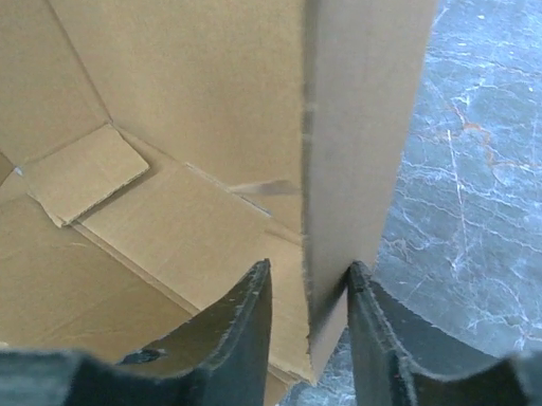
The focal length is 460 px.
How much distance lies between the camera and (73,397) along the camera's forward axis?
0.109 feet

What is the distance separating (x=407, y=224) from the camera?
0.228 meters

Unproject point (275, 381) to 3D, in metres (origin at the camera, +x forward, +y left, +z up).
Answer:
(0.201, -0.002, -0.079)

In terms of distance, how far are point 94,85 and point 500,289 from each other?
22.5cm

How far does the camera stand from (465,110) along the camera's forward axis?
254 mm

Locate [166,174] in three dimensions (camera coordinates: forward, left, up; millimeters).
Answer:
(250, 55, 15)

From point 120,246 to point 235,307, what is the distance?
146 mm

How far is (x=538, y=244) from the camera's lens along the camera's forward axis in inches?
8.36

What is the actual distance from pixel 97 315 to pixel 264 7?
6.02 inches

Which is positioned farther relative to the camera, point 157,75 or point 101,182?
point 101,182

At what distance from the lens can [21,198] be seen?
0.247m

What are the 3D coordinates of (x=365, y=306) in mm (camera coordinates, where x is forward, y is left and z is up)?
(101, -21, -23)

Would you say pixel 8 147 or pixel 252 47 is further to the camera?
pixel 8 147

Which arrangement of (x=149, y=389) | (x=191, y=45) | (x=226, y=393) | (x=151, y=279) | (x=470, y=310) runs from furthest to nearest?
1. (x=151, y=279)
2. (x=470, y=310)
3. (x=191, y=45)
4. (x=226, y=393)
5. (x=149, y=389)

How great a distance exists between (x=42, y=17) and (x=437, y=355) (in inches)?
8.65

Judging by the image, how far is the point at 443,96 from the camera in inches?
10.25

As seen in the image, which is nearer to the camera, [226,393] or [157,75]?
[226,393]

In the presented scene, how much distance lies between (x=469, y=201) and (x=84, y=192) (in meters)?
0.197

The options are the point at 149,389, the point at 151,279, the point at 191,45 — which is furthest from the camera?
the point at 151,279

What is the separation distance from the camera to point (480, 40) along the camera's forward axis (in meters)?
0.275

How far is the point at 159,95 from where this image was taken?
0.708ft

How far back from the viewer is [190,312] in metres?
0.217

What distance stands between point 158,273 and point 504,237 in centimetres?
17.1
